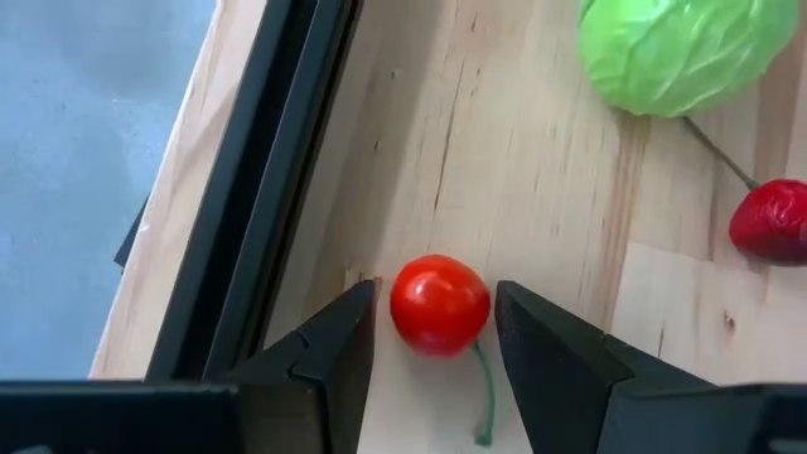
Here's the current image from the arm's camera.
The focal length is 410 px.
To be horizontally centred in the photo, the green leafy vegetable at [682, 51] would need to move left.
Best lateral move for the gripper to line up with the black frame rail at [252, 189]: left.
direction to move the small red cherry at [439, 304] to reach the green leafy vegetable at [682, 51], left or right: right
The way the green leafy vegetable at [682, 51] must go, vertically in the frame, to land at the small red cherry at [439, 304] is down.
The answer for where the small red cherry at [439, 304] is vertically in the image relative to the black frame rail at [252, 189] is down.
